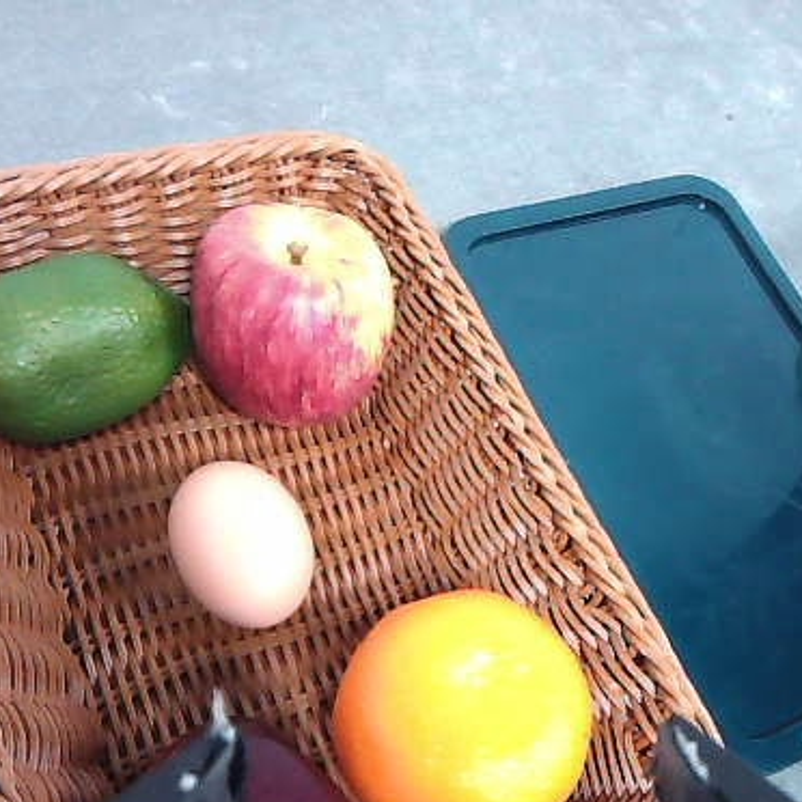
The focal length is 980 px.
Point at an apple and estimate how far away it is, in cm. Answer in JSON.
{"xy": [289, 279], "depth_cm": 31.9}
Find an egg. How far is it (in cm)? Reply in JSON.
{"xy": [242, 548], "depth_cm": 30.3}
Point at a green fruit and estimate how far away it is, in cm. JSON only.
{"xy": [65, 343], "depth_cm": 31.4}
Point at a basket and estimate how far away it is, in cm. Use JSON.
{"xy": [74, 658], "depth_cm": 31.6}
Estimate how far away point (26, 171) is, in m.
0.340
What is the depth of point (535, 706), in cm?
27.9
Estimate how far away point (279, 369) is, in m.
0.328
